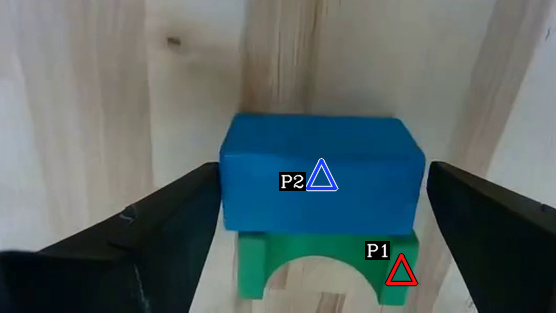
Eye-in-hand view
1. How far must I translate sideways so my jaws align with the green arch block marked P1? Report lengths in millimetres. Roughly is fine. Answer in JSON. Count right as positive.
{"right_mm": 23}
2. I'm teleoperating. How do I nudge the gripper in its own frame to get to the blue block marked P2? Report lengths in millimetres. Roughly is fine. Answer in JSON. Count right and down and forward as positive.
{"right_mm": -4, "down_mm": -7, "forward_mm": -9}
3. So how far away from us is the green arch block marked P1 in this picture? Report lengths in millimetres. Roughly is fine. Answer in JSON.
{"result_mm": 115}
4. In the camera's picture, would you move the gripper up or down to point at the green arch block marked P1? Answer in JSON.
{"result": "down"}
